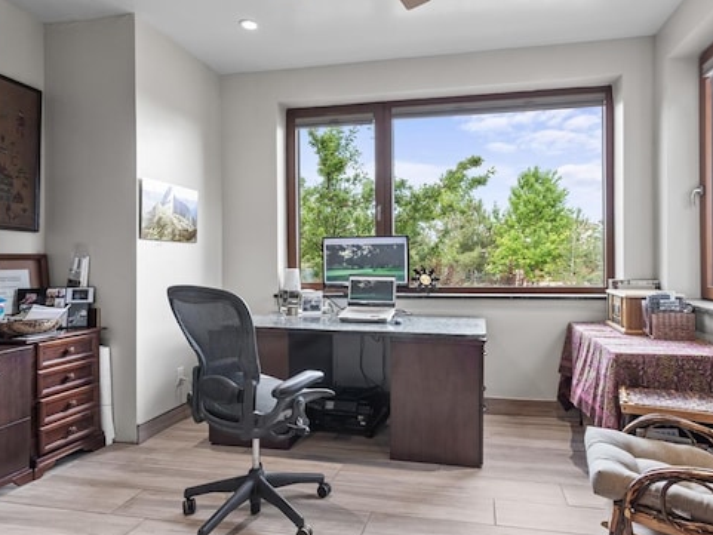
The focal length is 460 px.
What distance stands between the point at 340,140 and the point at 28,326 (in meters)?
2.63

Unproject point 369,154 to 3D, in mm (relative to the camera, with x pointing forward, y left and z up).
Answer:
(4025, -125, 985)

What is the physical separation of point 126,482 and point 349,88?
3154mm

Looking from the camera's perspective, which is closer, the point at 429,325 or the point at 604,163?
the point at 429,325

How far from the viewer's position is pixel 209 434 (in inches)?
126

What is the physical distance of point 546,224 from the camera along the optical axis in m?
3.63

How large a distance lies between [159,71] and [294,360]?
7.35 ft

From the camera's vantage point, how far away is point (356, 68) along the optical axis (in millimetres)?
3832

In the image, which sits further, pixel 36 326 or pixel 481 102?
pixel 481 102

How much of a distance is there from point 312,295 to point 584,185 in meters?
2.31

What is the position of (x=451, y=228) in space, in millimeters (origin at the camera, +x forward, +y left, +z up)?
(3836, -802, 325)

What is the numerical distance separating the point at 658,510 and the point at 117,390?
3.06 metres

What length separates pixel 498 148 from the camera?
3.71m

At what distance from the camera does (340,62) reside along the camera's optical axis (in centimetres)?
384

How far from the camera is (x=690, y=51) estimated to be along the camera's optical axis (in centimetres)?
289

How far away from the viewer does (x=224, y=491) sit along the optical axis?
2.24 metres

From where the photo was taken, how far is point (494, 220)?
3.73 m

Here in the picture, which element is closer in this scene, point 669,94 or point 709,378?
point 709,378

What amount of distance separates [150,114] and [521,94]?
2779mm

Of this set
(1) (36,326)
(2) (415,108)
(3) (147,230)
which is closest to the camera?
(1) (36,326)

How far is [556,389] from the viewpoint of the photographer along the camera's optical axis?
349cm

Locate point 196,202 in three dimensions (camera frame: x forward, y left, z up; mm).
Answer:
(3752, 1255, 519)

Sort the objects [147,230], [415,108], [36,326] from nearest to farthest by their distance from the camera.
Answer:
1. [36,326]
2. [147,230]
3. [415,108]
